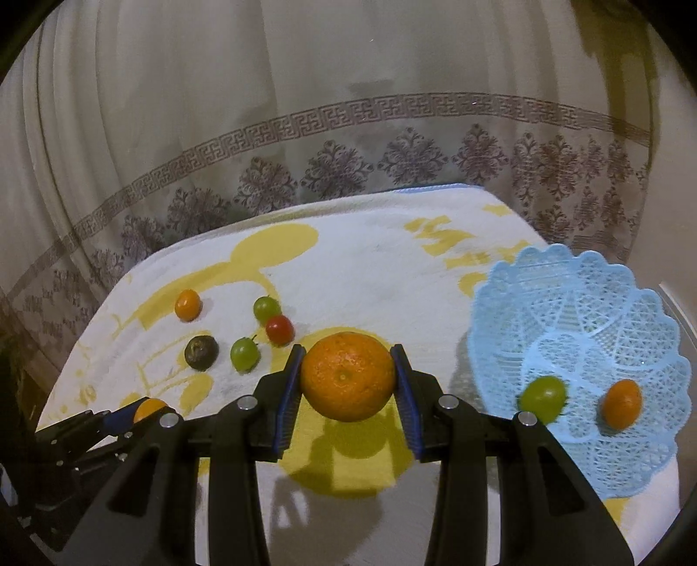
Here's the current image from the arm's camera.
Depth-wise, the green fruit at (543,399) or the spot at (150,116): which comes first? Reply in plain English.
Of the green fruit at (543,399) and the spot at (150,116), the camera is closer to the green fruit at (543,399).
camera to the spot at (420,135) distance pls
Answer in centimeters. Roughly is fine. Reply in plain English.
From where the picture was taken, the spot at (420,135) is about 45 centimeters away.
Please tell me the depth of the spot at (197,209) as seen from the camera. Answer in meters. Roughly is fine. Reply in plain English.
The spot at (197,209) sits 0.53 meters from the camera.
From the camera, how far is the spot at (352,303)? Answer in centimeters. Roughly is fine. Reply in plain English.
From where the picture was taken, the spot at (352,303) is about 28 centimeters away.
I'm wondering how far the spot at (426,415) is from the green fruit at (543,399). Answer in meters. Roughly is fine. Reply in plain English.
Measured in 3D, the distance from the green fruit at (543,399) to the spot at (426,415) is 0.12 meters.
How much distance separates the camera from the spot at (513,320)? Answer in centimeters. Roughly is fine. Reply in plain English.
The camera sees the spot at (513,320) at a depth of 19 centimeters.
